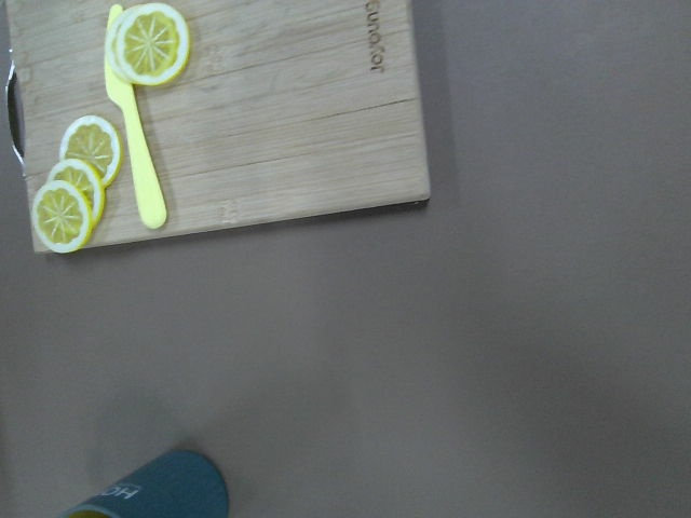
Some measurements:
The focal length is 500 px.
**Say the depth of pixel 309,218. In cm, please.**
~36.7 centimeters

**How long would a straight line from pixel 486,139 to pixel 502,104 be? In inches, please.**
~1.0 inches

